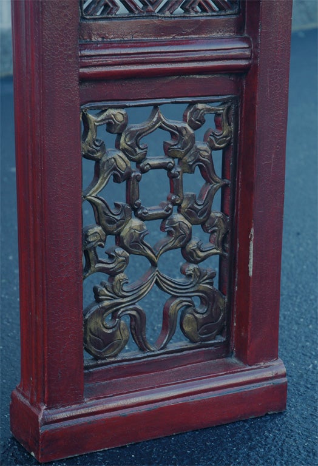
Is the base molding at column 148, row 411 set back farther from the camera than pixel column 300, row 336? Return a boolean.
False
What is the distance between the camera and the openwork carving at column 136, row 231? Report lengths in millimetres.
1150 mm.
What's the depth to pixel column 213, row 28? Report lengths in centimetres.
111.2 cm.
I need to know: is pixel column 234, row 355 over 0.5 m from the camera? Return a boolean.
True
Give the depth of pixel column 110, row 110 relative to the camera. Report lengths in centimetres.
109.5 cm.
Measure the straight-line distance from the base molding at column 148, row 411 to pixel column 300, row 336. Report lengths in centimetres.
31.5 cm.
